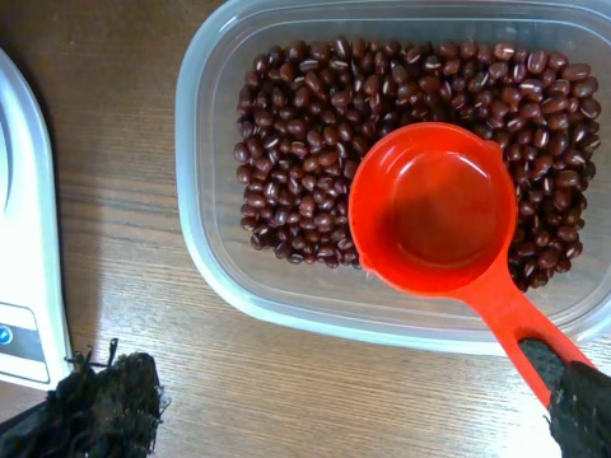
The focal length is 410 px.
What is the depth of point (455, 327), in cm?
14.1
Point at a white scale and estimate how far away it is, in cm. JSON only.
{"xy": [13, 331], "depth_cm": 25.2}
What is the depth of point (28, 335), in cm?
25.0
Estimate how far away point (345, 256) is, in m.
0.180
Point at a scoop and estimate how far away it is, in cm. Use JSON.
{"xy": [432, 199], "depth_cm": 15.3}
